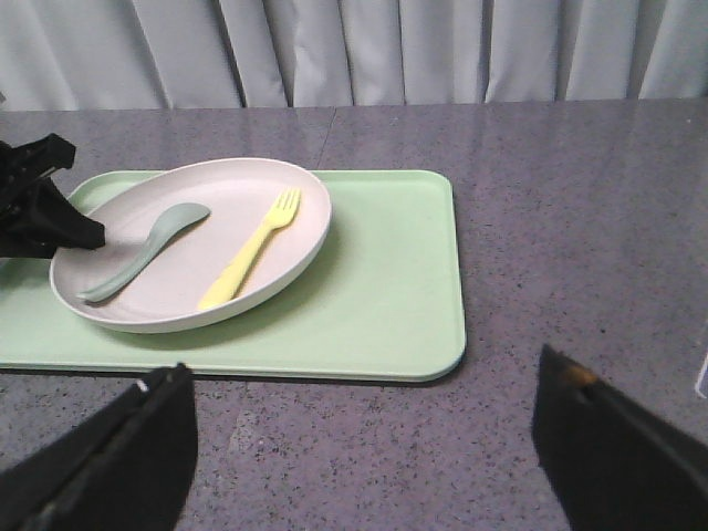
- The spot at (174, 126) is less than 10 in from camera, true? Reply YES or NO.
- NO
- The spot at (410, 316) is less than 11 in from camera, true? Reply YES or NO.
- NO
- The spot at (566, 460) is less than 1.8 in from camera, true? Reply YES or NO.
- NO
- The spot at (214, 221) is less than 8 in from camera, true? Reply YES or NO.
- NO
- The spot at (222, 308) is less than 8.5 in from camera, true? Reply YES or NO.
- NO
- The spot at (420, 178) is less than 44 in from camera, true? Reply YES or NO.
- YES
